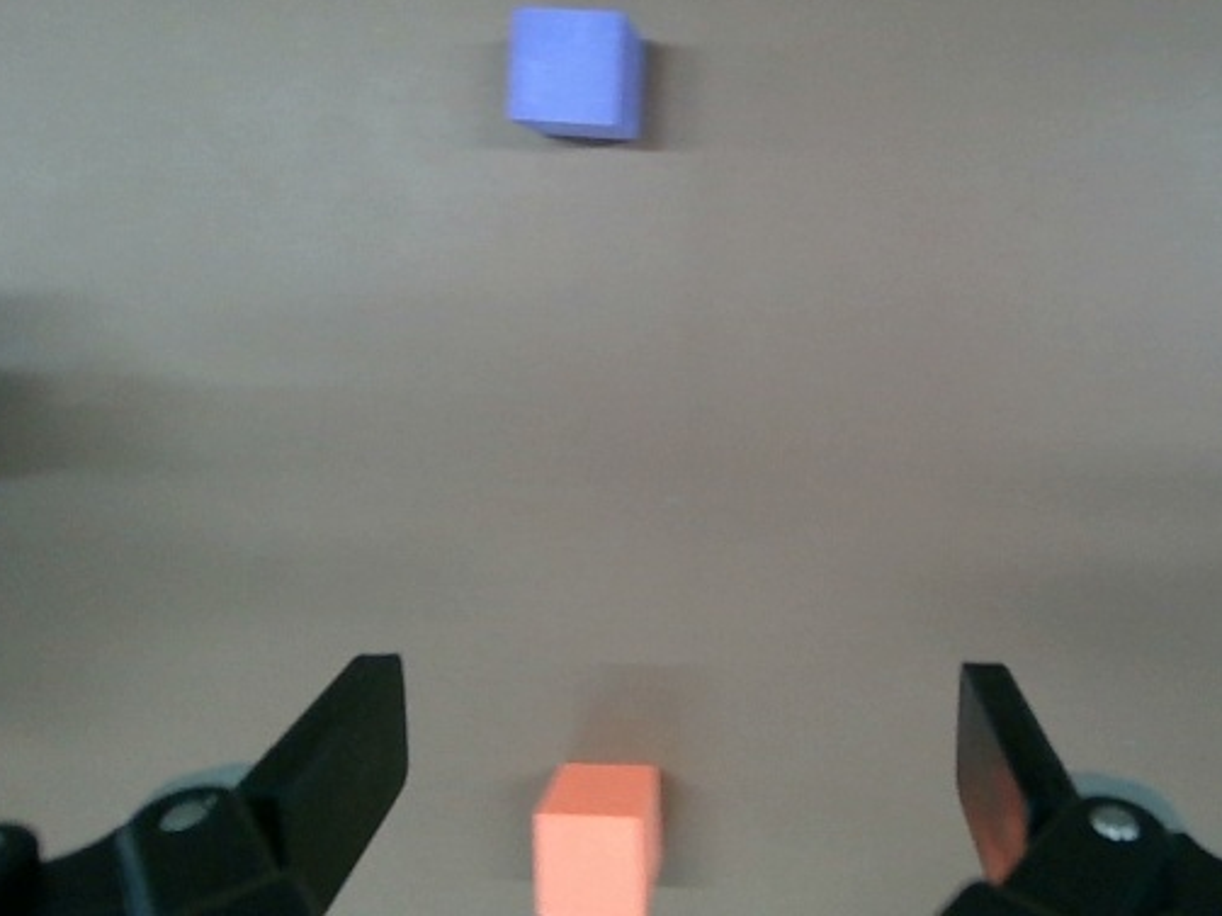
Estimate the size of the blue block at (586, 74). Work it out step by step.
Real size ≈ 7.4 cm
Edge pixels: (508, 74), (642, 74)
Size in the image = 642 − 508 = 134 px
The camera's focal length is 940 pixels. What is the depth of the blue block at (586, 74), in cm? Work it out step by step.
Depth = focal length × real size / size in the image = 940 × 7.4 / 134 = 51.9 cm
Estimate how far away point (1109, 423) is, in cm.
56.1
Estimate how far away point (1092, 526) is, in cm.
56.6
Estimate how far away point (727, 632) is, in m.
0.583
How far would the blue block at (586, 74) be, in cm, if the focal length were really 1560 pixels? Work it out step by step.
Depth = focal length × real size / size in the image = 1560 × 7.4 / 134 = 86.1 cm
